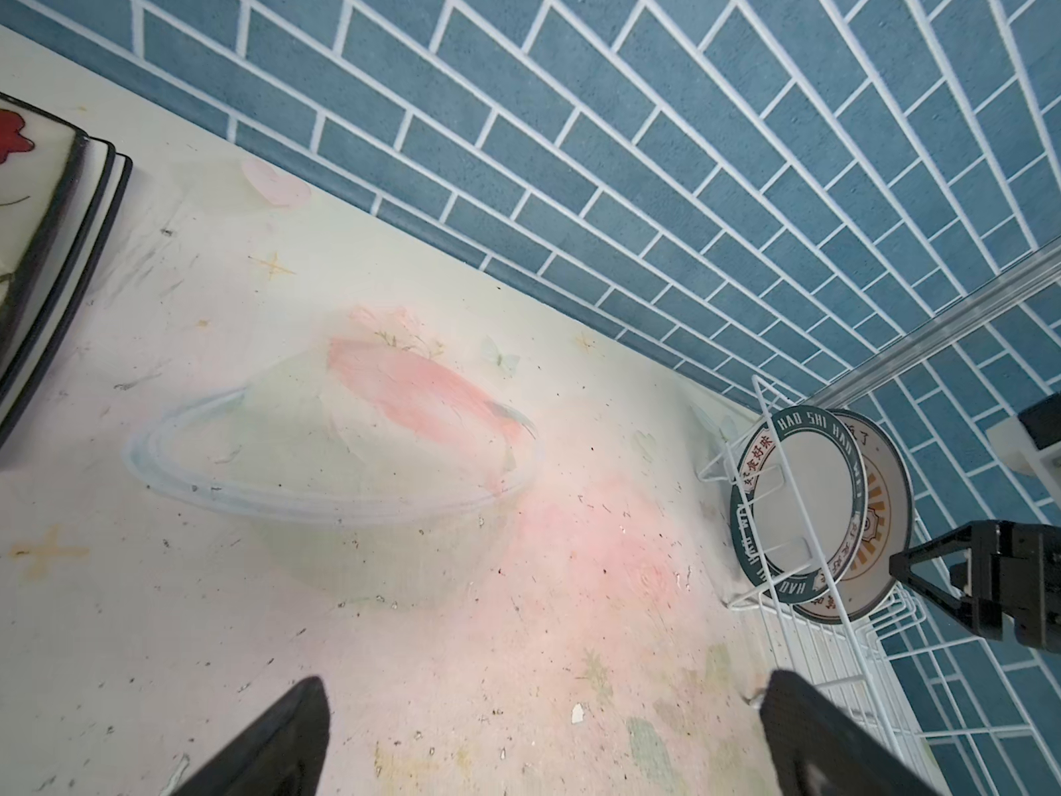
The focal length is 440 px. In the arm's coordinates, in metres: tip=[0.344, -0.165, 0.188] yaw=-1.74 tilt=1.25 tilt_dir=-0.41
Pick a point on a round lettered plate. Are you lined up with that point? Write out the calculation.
Round lettered plate: pixel (825, 460)
Where the gripper would land if lowered straight down: (313, 777)
Offset right in the image ≈ 0.346 m
Offset up in the image ≈ 0.226 m
Image right, in the arm's axes = (cos(yaw), sin(yaw)) = (cos(-1.74), sin(-1.74)) = (-0.168, -0.986)
Image up, in the arm's axes = (-sin(yaw), cos(yaw)) = (0.986, -0.168)
Move = offset right × image right + offset up × image up = 0.346 × (-0.168, -0.986) + 0.226 × (0.986, -0.168) = (0.165, -0.379) m
Target = tip + move = (0.344, -0.165) + (0.165, -0.379) = (0.509, -0.544) m
Length of the move = √(0.165² + (-0.379)²) = 0.413 m
Lined up (within 0.02 m)? 0.413 ≥ 0.02, so no
